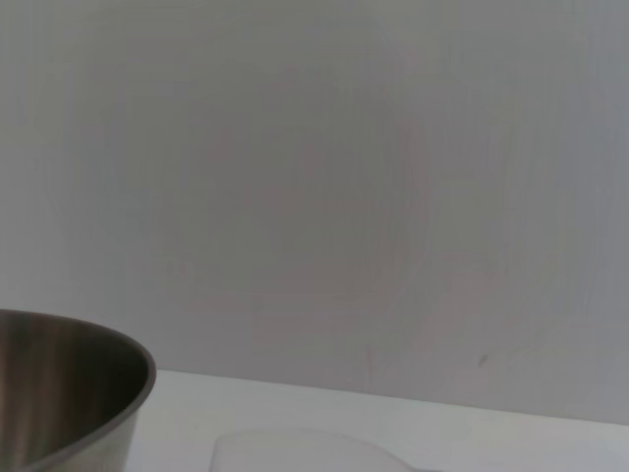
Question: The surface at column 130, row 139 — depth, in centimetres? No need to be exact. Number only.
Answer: 46

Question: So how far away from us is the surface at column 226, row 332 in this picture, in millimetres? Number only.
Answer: 475

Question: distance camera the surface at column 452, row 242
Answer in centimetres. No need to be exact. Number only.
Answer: 43

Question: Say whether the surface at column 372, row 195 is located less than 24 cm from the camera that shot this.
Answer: no

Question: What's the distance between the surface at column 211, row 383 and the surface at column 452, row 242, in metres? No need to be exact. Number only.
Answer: 0.22

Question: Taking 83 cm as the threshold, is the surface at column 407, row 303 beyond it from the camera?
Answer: no

